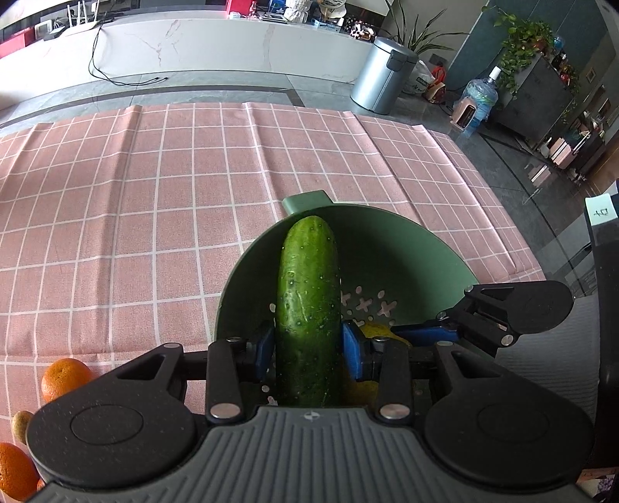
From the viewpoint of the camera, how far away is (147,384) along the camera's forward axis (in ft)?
0.21

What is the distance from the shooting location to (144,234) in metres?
0.22

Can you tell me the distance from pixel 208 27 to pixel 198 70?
0.25m

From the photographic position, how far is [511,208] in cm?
136.4

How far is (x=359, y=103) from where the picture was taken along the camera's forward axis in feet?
4.47

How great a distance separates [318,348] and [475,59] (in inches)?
105.24

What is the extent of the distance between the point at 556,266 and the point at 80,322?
6.634 feet

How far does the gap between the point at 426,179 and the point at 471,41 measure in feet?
7.32

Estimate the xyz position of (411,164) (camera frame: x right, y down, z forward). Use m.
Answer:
(0.155, -0.146, 0.411)

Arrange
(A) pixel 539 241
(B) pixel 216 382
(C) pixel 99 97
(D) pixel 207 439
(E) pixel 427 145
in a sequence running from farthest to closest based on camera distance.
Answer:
(A) pixel 539 241, (C) pixel 99 97, (E) pixel 427 145, (B) pixel 216 382, (D) pixel 207 439

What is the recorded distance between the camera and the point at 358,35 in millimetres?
1272

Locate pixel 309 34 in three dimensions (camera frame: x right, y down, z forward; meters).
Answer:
(-0.009, -1.173, 1.176)

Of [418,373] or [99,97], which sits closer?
[418,373]

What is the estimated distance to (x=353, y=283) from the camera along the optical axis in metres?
0.25

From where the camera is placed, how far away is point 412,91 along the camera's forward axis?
172.8cm

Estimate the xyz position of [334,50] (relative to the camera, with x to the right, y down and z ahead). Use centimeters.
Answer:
(13.3, -115.9, 129.8)

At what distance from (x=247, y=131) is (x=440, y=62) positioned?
2242mm

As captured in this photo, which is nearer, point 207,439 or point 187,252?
point 207,439

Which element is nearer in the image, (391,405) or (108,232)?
(391,405)

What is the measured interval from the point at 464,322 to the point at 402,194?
0.24m

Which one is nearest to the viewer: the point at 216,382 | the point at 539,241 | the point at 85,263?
the point at 216,382

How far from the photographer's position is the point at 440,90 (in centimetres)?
173.5

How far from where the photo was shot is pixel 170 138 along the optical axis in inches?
11.66
